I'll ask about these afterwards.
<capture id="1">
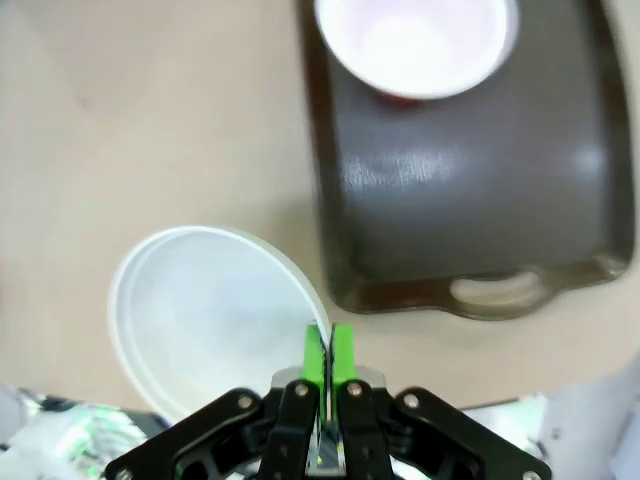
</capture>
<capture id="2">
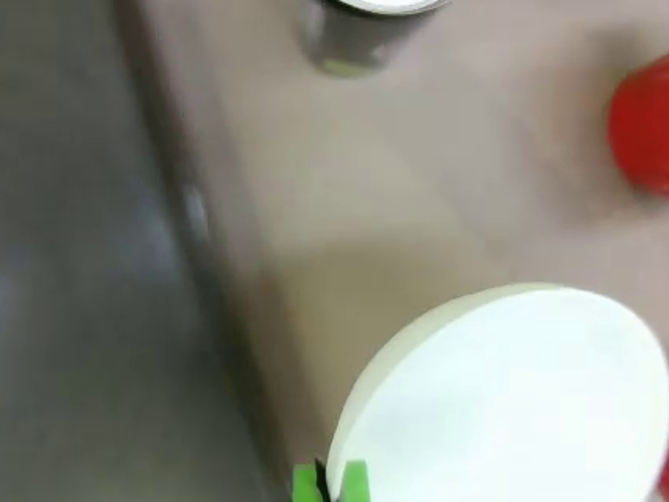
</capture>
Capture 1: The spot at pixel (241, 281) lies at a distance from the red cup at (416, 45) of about 14.8 cm.
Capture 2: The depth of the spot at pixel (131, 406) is 25.3 cm.
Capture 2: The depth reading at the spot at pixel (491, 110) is 26.4 cm.
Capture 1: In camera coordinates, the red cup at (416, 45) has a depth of 16.3 cm.
